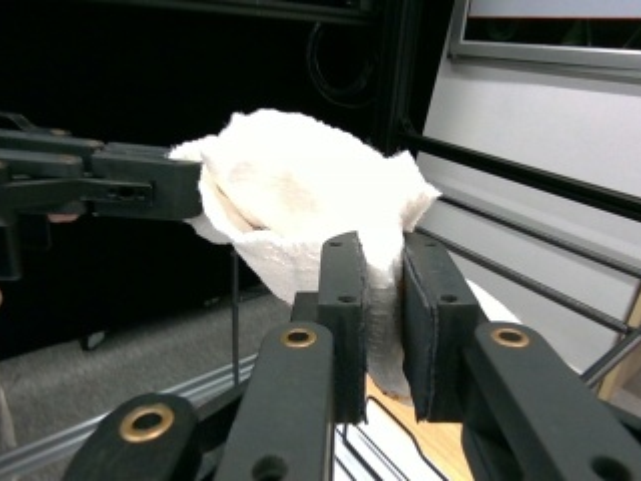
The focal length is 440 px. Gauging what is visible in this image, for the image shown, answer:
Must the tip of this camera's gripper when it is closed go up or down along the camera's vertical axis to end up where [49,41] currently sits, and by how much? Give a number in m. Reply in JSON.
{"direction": "up", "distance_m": 0.416}

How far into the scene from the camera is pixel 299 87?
50.48 inches

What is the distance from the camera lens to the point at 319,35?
1230mm

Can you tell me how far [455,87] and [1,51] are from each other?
120.8 cm

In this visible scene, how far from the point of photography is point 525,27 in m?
1.199

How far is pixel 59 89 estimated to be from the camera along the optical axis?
38.03 inches

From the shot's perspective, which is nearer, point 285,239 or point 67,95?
point 285,239

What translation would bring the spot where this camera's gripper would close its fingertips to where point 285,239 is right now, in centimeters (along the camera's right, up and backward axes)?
(-2.5, 0.7, -2.5)

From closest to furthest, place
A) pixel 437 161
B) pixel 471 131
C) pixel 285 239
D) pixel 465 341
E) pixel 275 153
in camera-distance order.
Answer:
pixel 465 341 → pixel 285 239 → pixel 275 153 → pixel 471 131 → pixel 437 161

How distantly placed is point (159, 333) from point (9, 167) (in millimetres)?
1525

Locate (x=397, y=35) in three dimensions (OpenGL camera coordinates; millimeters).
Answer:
(214, 566, -1187)

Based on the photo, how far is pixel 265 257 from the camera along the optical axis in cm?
14.1

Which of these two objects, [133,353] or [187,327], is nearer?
[133,353]

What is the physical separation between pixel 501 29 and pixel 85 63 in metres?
1.112

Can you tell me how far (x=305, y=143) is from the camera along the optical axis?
0.161 m

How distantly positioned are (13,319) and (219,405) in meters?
1.439

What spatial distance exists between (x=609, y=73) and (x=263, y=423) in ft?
4.297

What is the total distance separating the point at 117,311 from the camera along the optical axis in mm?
1400

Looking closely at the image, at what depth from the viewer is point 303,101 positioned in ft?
4.289

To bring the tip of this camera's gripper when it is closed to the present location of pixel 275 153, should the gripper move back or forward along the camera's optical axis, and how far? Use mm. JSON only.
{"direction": "forward", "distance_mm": 48}

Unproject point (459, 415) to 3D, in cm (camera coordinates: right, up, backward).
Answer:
(2.6, -3.3, -8.0)

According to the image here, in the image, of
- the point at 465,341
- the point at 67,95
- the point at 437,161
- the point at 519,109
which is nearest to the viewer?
the point at 465,341

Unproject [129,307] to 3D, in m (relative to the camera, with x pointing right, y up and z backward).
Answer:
(-0.608, -0.214, -1.417)

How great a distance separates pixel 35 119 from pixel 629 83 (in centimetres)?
138.4

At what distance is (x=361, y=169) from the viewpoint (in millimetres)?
141

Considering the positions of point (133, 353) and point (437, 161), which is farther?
point (437, 161)

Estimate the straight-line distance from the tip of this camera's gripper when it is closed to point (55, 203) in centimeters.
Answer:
11.8
